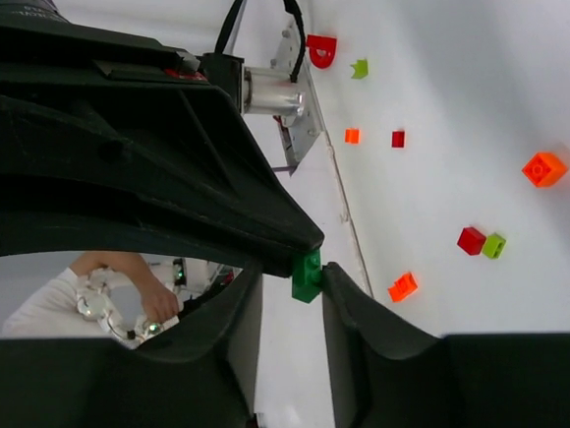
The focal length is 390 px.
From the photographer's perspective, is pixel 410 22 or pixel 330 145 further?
pixel 330 145

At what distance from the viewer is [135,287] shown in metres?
1.102

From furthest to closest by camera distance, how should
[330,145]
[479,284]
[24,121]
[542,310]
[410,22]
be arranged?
[330,145], [410,22], [479,284], [542,310], [24,121]

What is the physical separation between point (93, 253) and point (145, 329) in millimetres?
268

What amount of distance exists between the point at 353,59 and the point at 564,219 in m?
0.295

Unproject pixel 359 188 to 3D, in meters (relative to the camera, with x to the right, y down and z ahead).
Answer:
(0.086, -0.030, 0.447)

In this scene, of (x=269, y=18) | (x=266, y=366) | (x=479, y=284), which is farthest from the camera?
(x=266, y=366)

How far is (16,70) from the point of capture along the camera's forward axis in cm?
11.3

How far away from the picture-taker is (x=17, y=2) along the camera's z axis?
5.58 inches

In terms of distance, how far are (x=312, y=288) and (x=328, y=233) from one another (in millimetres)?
375

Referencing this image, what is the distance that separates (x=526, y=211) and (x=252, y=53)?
0.631 metres

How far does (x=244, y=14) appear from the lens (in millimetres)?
788

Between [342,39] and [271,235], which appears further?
[342,39]

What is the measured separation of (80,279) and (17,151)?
1132 millimetres

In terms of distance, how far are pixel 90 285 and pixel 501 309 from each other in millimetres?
1064

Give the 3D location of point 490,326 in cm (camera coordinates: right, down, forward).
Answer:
(15.7, 8.5, 28.7)

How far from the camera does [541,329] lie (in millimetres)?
249

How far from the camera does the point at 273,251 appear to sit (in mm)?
152

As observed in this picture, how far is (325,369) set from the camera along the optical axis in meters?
0.541

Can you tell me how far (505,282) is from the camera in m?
0.273

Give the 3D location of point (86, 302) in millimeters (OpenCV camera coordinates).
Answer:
(-531, 237, 1051)

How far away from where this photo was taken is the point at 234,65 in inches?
19.76

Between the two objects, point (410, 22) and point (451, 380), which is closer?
point (451, 380)
